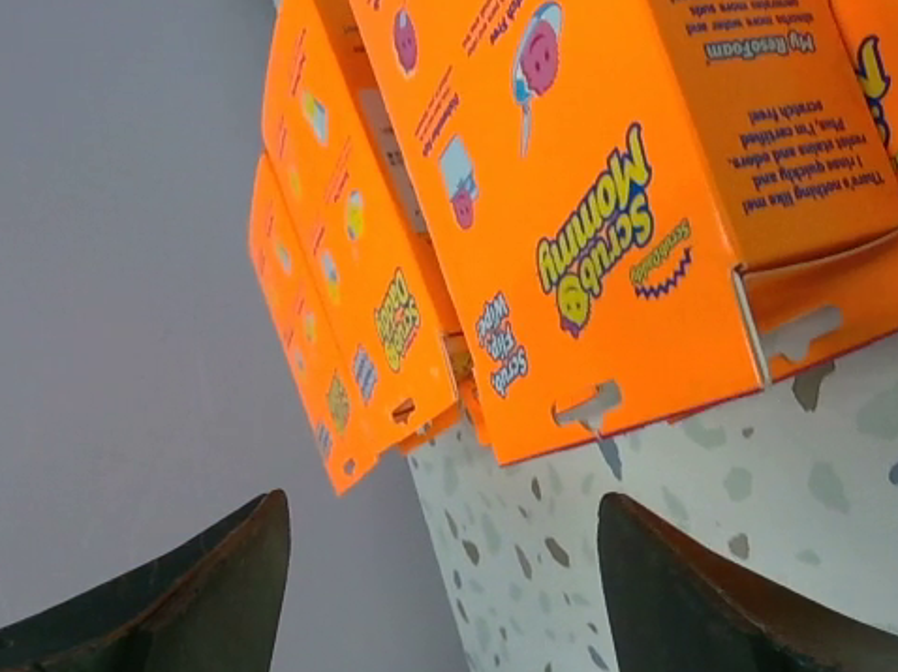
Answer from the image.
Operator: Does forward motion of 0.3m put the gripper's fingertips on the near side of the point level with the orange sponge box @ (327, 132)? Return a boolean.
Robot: false
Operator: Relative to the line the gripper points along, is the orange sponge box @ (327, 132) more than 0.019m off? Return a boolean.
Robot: true
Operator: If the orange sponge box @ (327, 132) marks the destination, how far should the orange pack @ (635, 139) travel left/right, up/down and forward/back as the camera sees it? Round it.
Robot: left by 0.07m, up by 0.05m, forward by 0.12m
